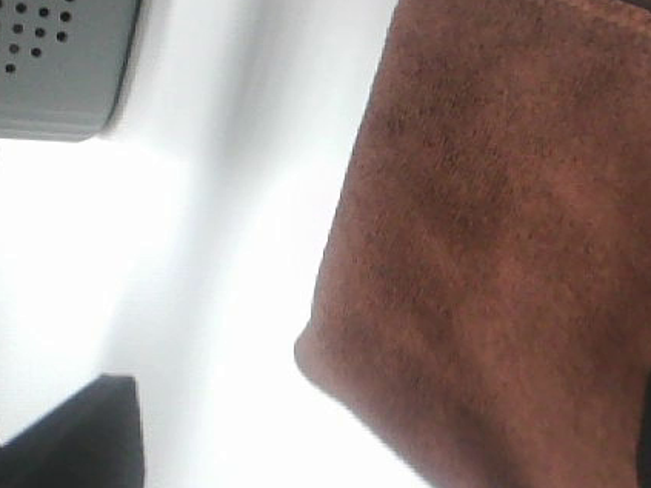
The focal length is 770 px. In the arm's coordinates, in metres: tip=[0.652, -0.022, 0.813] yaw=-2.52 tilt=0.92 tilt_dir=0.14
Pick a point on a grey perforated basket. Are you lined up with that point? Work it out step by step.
Grey perforated basket: at (16, 10)
Where the gripper would land if lowered straight down: (624, 376)
Gap right in the picture ≈ -0.260 m
Gap up in the picture ≈ 0.126 m
Picture right, in the arm's axes = (cos(yaw), sin(yaw)) = (cos(-2.52), sin(-2.52)) = (-0.813, -0.582)
Picture up, in the arm's axes = (-sin(yaw), cos(yaw)) = (0.582, -0.813)
Move = gap right * picture right + gap up * picture up = -0.260 * (-0.813, -0.582) + 0.126 * (0.582, -0.813) = (0.285, 0.049) m
Goal = tip + move = (0.652, -0.022) + (0.285, 0.049) = (0.937, 0.027) m
Distance to move = sqrt(0.285^2 + 0.049^2) = 0.289 m
Lined up (within 0.02 m)? 0.289 >= 0.02, so no
